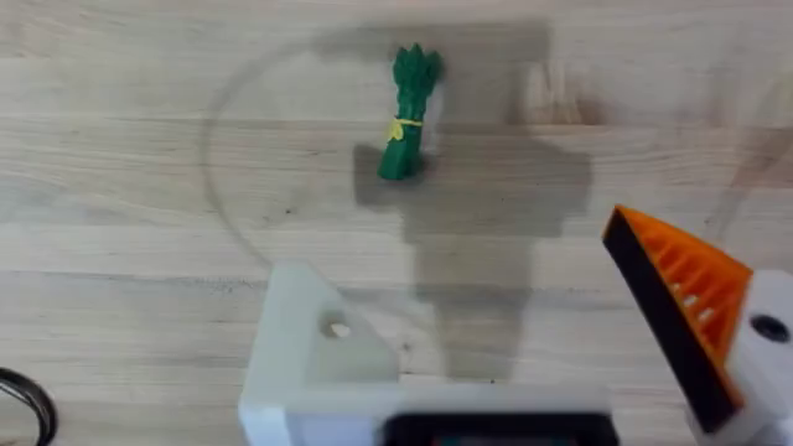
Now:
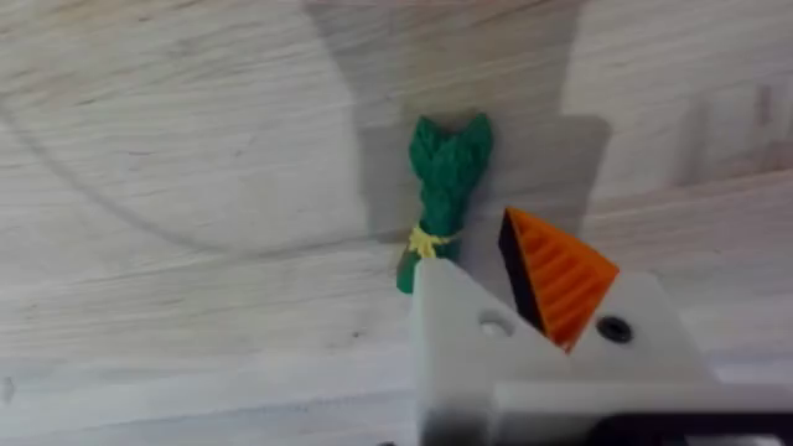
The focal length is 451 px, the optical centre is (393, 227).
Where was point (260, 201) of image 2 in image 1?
[252, 83]
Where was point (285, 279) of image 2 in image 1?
[252, 145]
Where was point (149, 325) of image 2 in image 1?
[147, 164]
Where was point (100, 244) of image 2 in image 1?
[140, 95]
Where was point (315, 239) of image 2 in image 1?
[279, 118]
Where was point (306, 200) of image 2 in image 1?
[281, 88]
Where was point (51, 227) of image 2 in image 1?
[114, 76]
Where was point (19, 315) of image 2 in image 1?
[60, 137]
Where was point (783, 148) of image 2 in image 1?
[566, 109]
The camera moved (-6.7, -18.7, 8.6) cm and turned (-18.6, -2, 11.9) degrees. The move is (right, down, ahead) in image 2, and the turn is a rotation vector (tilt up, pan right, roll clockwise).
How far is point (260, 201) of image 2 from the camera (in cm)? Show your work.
In image 1: (252, 83)
Lens distortion: small
With the camera's turn undone = (252, 83) rotated by (18.6, 2, -11.9) degrees = (200, -61)
Shift in y = -61 - 201 = -262 px
Pixels from centre = -61 - 227 = -288 px
Depth = (focal length * move down - pixels from centre * move ahead) / shift = (451 * (-18.7) - (-288) * 8.6) / (-262) = (-8433.7 - (-2476.8)) / (-262) = -5956.9 / (-262) = 22.7 cm
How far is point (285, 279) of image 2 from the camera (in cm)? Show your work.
In image 1: (252, 145)
Lens distortion: small
With the camera's turn undone = (252, 145) rotated by (18.6, 2, -11.9) degrees = (223, 16)
Shift in y = 16 - 279 = -263 px
Pixels from centre = 16 - 227 = -211 px
Depth = (focal length * move down - pixels from centre * move ahead) / shift = (451 * (-18.7) - (-211) * 8.6) / (-263) = (-8433.7 - (-1814.6)) / (-263) = -6619.1 / (-263) = 25.2 cm
